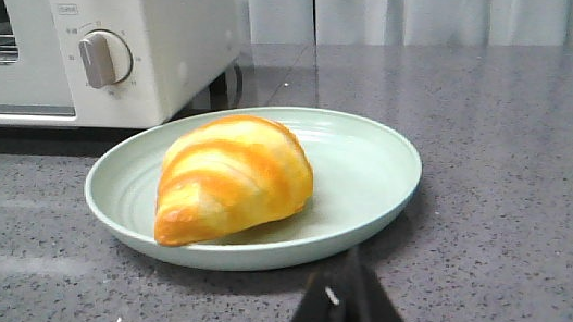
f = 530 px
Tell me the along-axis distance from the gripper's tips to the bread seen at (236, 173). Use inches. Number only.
5.7
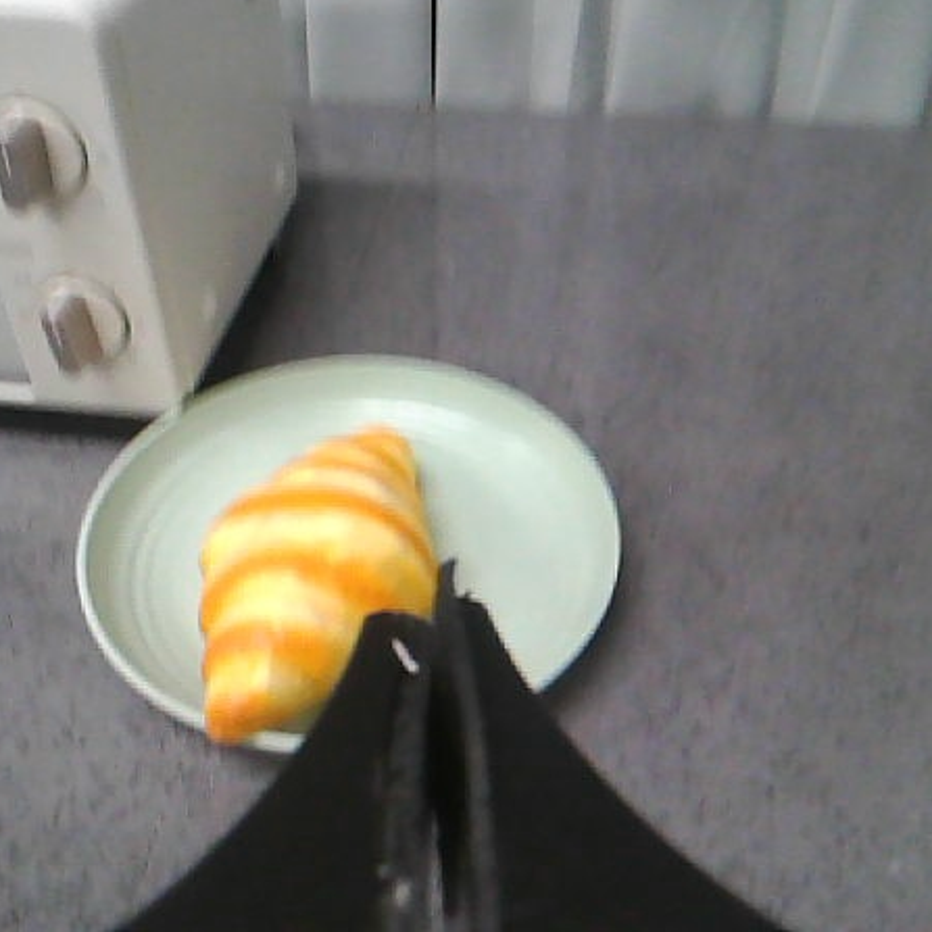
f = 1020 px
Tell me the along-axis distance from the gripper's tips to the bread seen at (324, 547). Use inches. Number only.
7.7
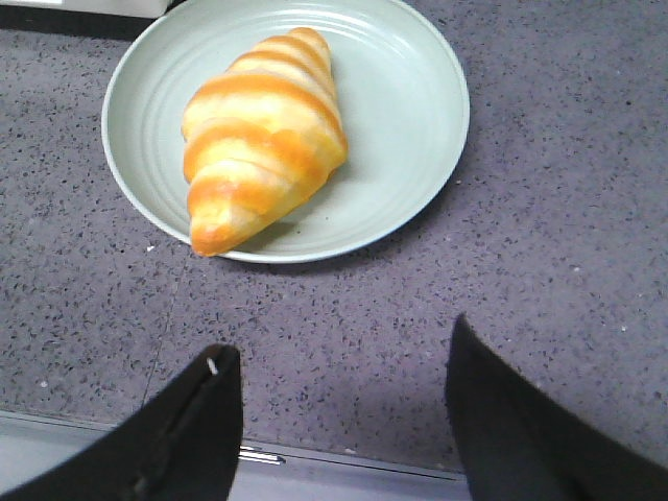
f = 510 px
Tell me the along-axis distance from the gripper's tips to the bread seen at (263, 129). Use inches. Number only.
5.4
